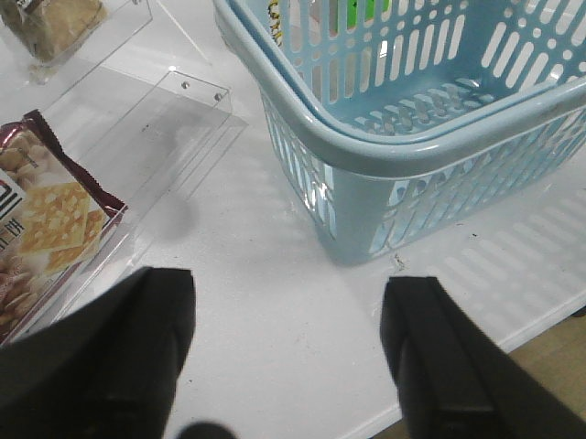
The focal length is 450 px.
Give the depth of the point at x=152, y=174 relative to the camera. [centimetres] Answer: 46.5
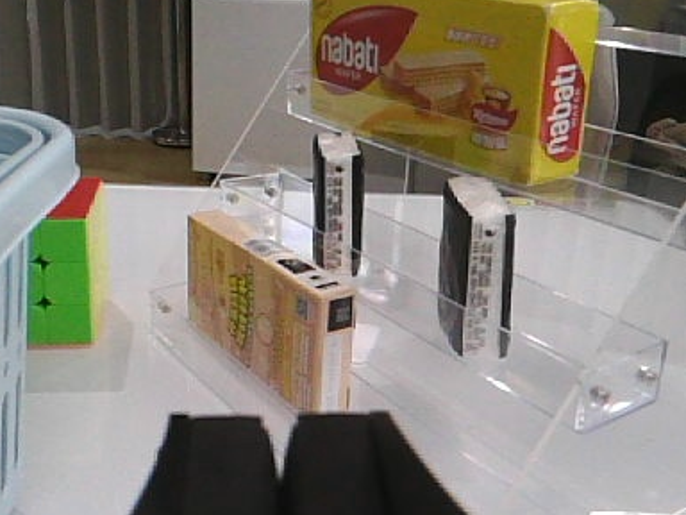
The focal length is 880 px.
Give the depth of the point at x=288, y=360 relative to the camera. [centimetres] Answer: 49.7
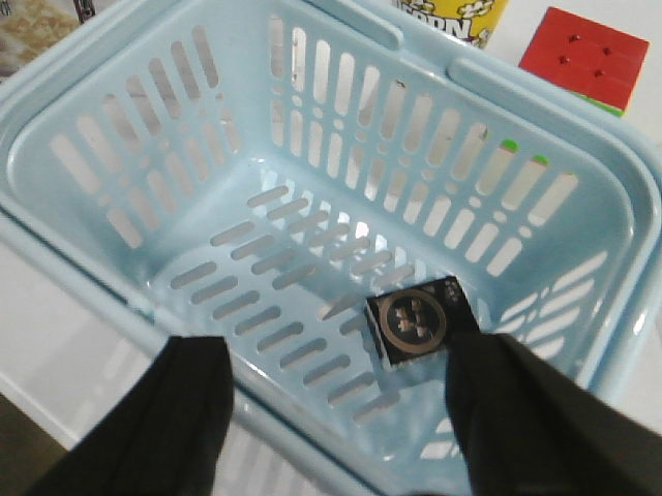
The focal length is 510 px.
Give the depth of the point at x=181, y=406 relative to the camera. [centimetres] Answer: 8.9
